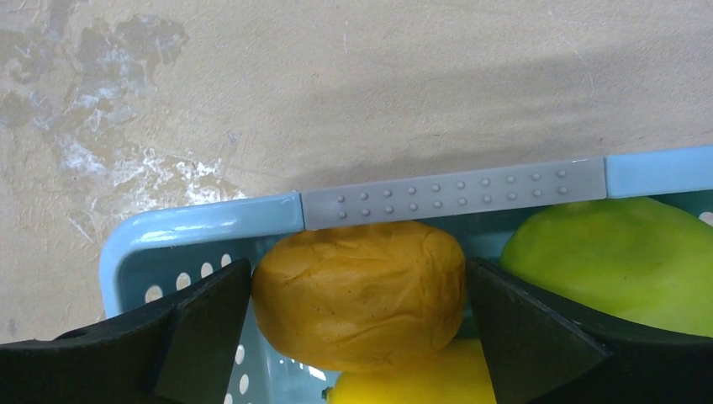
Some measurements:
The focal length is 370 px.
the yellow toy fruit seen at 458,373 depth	14.3cm
